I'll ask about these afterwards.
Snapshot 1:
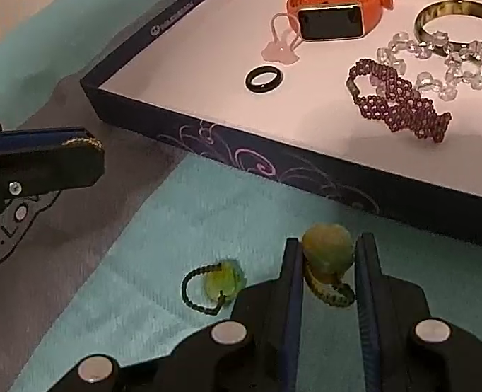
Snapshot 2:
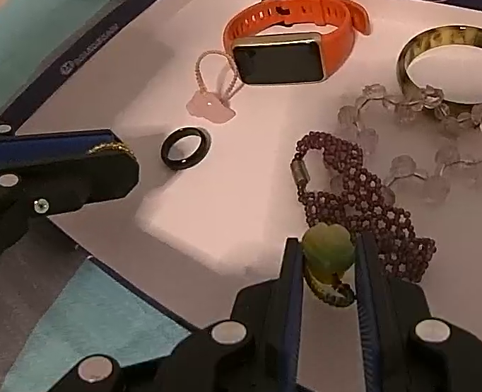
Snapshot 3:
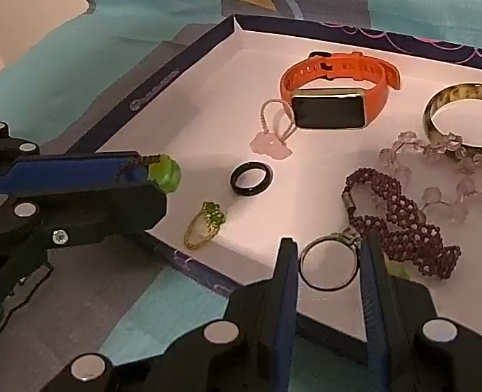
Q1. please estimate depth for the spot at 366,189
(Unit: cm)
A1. 20.6 cm

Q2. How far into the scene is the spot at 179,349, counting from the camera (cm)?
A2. 7.9 cm

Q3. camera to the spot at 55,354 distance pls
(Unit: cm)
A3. 19.5 cm

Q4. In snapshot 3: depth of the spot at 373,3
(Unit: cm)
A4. 29.9 cm

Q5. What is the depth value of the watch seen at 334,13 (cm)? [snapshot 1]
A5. 24.6 cm

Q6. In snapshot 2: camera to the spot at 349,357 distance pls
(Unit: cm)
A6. 12.3 cm

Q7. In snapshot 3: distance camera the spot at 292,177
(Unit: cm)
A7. 22.8 cm

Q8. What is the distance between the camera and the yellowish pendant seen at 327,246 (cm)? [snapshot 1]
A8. 11.9 cm

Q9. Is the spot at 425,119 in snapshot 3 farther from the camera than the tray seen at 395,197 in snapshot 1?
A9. yes

